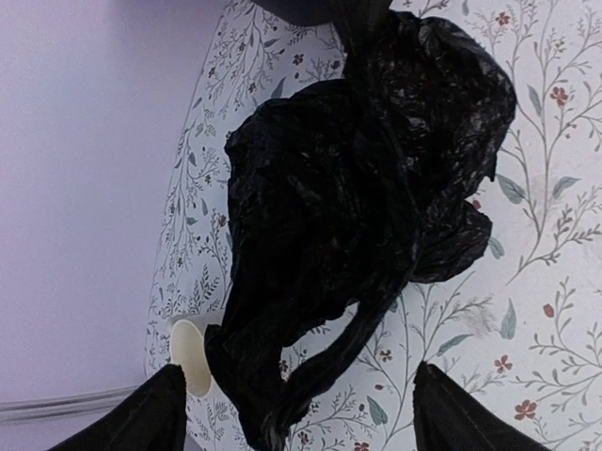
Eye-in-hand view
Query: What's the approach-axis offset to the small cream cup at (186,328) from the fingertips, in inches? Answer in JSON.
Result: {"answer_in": 7.4}
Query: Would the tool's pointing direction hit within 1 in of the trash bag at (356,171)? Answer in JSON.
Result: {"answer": false}
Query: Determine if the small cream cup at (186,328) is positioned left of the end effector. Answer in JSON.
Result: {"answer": true}
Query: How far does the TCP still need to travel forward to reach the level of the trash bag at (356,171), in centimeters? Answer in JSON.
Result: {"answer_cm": 11.1}
